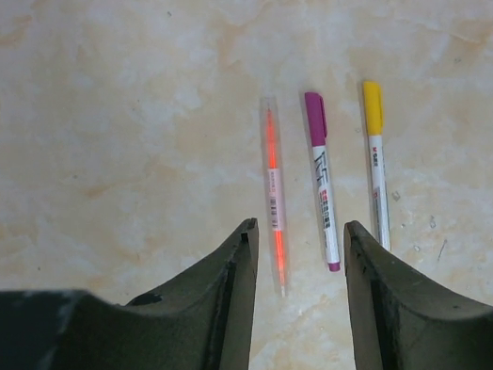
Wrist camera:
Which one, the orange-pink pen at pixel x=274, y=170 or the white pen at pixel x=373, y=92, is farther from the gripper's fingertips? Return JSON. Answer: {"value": "white pen"}
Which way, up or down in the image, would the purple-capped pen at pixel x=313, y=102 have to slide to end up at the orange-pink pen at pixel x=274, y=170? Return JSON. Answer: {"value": "down"}
